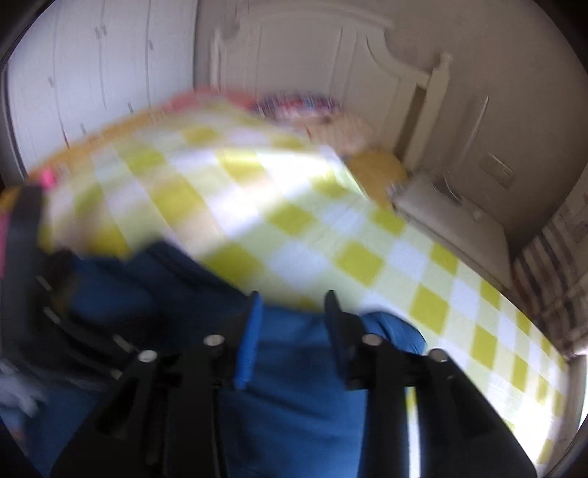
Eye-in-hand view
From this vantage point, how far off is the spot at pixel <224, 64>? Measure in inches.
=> 48in, roughly.
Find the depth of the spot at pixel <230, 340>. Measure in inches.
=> Looks like 3in.
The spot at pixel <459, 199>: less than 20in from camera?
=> no
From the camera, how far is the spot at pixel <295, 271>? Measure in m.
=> I'd estimate 0.25m.
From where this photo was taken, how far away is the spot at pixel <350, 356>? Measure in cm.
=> Its depth is about 7cm.
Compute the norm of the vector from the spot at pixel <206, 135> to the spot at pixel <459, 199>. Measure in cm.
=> About 91cm.
